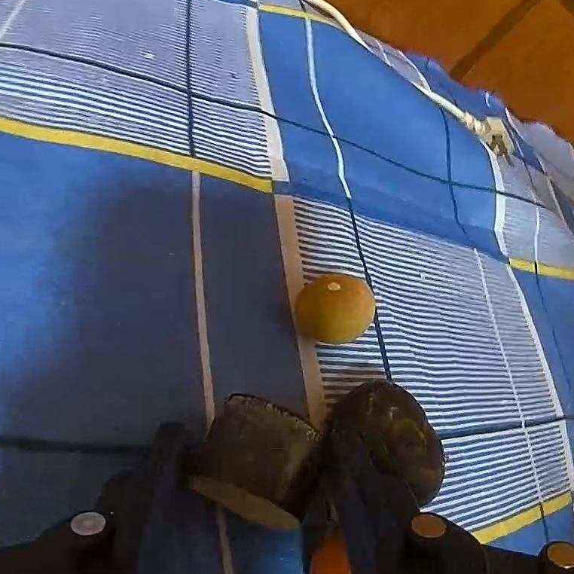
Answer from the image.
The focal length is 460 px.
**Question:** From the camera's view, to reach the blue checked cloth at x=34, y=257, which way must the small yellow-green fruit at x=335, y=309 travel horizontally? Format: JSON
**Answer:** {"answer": "left"}

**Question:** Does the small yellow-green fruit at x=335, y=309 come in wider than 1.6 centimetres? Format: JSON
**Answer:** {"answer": true}

